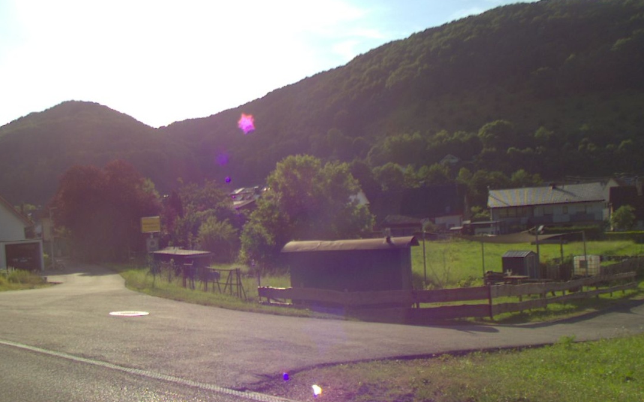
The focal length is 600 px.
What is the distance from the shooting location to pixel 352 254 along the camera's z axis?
1703cm

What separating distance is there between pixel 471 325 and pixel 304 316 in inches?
161

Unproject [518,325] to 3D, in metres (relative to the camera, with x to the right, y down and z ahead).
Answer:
(4.91, 3.08, 15.90)

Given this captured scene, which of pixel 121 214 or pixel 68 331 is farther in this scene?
pixel 121 214

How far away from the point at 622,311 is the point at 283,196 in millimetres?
25487

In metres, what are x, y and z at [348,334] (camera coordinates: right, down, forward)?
(0.47, 2.34, 10.86)

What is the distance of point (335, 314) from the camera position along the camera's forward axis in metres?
16.1

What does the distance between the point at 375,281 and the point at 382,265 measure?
51 centimetres

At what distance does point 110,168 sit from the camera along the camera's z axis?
55.3 m

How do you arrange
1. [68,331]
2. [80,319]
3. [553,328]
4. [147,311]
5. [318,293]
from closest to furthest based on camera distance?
[68,331], [80,319], [147,311], [553,328], [318,293]

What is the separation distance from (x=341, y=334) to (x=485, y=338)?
2.88 metres

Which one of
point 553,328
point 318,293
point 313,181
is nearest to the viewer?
point 553,328

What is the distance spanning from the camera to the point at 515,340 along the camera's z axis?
1158 cm

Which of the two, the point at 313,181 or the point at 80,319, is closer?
the point at 80,319

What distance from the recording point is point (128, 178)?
55.7 m

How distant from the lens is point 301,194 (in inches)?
1763

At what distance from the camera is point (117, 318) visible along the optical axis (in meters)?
11.7

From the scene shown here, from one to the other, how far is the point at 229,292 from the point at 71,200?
39.2m

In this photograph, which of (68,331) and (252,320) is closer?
(68,331)

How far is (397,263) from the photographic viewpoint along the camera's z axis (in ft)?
54.7

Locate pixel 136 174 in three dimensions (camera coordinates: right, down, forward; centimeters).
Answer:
(-1799, -253, 5634)

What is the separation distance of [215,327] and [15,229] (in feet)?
150

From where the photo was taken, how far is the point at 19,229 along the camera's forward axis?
49391 millimetres
